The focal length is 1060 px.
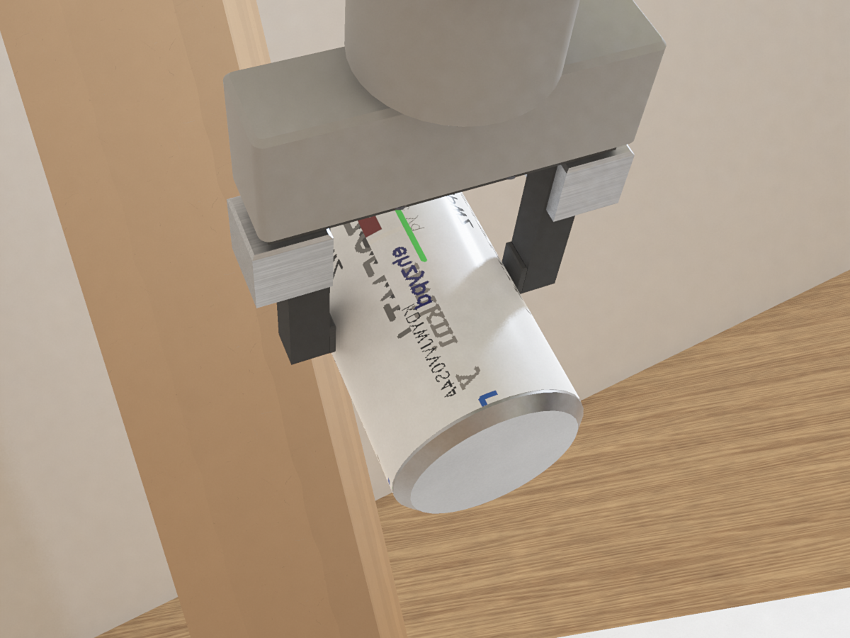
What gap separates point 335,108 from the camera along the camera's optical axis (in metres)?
0.256

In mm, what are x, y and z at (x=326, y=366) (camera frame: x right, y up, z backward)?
(-110, -53, -1184)

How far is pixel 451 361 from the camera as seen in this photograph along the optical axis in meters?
0.316

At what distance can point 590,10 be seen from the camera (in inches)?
11.17

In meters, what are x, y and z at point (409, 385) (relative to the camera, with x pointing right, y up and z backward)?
(-0.005, -0.020, -0.318)

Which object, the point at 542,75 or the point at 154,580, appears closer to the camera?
the point at 542,75

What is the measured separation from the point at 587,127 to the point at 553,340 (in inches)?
109.22

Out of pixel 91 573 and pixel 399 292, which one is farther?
pixel 91 573

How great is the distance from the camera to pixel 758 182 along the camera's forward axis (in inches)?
134.08

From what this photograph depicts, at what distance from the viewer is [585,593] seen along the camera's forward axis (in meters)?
2.226

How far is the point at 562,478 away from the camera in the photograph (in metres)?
2.715

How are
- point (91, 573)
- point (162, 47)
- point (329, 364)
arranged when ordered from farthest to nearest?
point (91, 573) > point (329, 364) > point (162, 47)

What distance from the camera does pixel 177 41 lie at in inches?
39.11

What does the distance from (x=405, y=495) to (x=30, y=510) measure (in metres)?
2.192

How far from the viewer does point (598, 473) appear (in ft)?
8.876

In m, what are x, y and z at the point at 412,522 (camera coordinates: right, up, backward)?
(-0.031, -0.509, -2.653)

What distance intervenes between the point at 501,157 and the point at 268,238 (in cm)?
6.7

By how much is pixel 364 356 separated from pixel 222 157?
73.7 cm

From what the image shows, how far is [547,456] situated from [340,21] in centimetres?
231.2

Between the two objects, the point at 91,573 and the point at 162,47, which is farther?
the point at 91,573

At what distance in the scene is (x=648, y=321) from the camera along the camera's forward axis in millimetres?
3240

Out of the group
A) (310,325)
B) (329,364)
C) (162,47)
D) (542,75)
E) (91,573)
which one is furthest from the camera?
(91,573)

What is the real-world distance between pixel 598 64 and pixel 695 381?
2.943 meters
